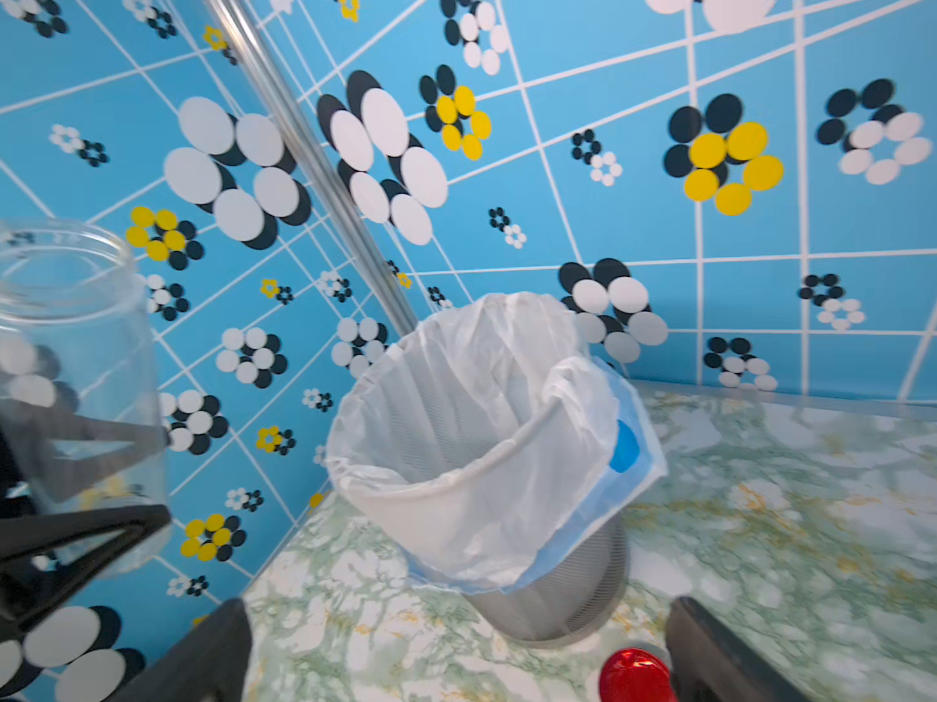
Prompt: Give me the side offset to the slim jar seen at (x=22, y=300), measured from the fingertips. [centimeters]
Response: 15.5 centimeters left

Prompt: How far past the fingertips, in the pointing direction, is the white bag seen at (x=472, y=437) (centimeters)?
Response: 35.0 centimeters

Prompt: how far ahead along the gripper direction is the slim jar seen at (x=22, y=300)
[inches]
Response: 3.4 inches

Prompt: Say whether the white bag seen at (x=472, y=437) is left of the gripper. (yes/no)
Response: No

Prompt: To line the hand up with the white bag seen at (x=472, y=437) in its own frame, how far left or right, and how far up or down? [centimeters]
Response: 2.6 centimeters right / 19.0 centimeters down

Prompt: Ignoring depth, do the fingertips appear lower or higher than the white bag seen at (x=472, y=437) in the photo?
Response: Lower

